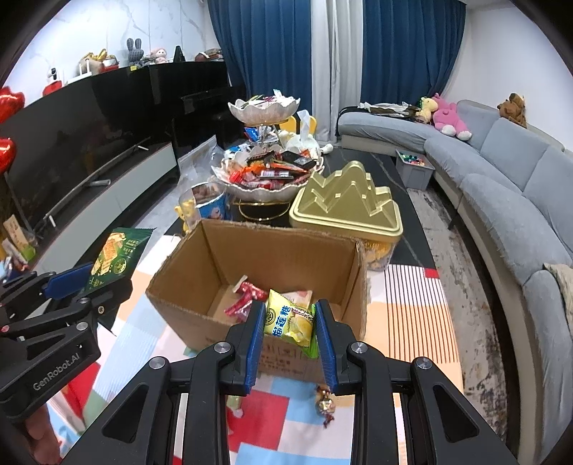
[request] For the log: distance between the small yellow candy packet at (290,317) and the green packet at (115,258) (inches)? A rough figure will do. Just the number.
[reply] 5
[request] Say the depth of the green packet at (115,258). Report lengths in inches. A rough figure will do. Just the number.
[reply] 5
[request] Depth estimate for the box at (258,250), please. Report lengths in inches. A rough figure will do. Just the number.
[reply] 12
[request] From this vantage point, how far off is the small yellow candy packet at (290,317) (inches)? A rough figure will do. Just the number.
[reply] 4
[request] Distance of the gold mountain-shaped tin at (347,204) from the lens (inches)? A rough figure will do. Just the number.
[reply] 14
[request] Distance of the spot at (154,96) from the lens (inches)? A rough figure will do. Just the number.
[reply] 46
